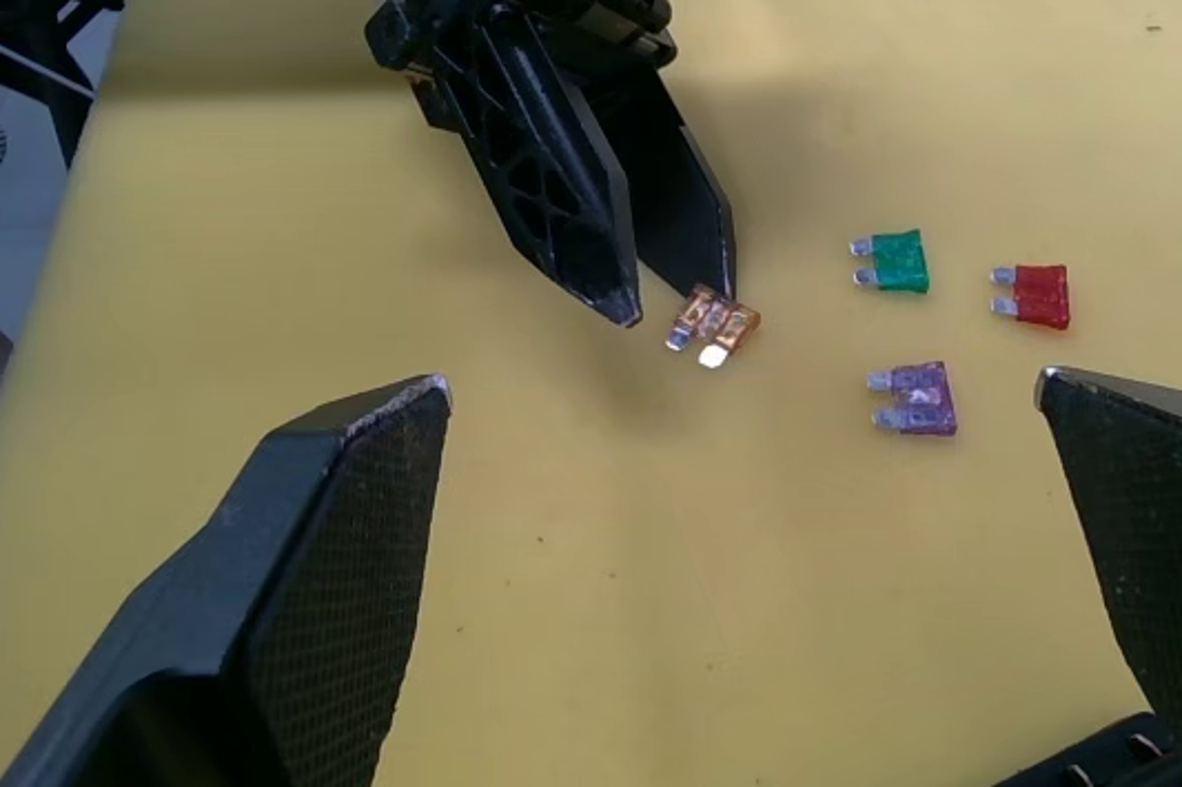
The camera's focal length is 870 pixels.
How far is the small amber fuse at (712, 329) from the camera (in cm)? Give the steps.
Actual span ≈ 1.7 cm
Edges: (681, 313), (742, 345)
Span in the image = √((742 − 681)² + (345 − 313)²) = 69 px
Depth = focal length × actual span / span in the image = 870 × 1.7 / 69 = 21.4 cm
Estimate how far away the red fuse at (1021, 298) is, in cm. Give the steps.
Actual span ≈ 1.7 cm
Edges: (996, 298), (1067, 298)
Span in the image = 1067 − 996 = 71 px
Depth = focal length × actual span / span in the image = 870 × 1.7 / 71 = 20.8 cm
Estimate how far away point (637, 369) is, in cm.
21.1
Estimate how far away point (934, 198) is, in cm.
25.5
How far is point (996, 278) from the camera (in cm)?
23.1
